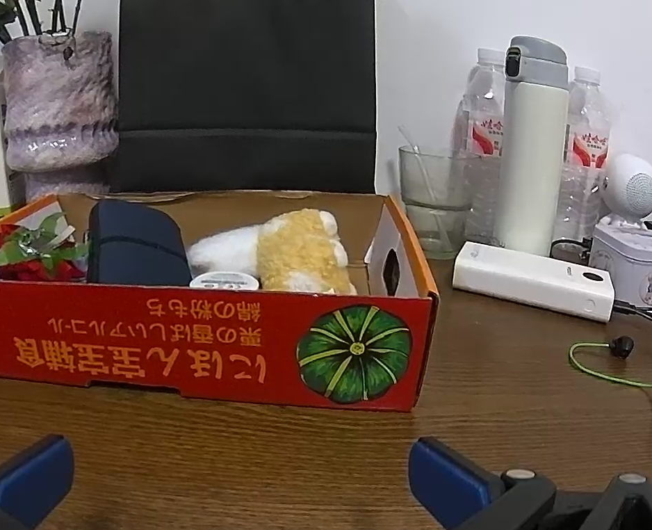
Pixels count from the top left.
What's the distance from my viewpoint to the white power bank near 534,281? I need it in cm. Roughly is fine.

About 42 cm

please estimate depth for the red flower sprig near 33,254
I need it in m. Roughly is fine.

About 0.26 m

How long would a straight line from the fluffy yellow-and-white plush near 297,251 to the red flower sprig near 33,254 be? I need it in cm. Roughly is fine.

About 16 cm

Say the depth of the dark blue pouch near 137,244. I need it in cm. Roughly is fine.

About 32 cm

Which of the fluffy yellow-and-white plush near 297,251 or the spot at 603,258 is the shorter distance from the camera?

The fluffy yellow-and-white plush near 297,251

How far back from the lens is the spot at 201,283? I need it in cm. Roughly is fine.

About 30 cm

